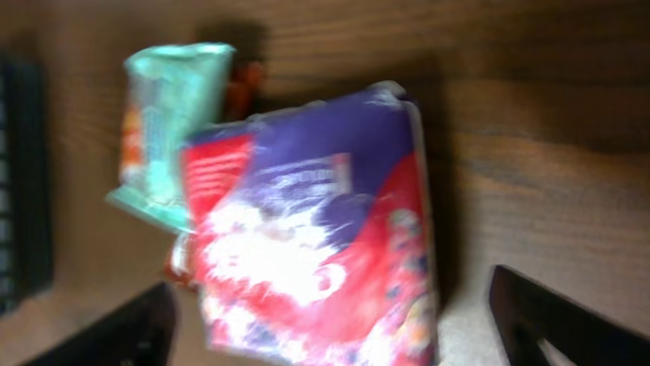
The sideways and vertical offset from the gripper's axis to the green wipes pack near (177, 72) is 83 mm to the left and 50 mm up.
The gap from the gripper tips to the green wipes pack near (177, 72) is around 157 mm.
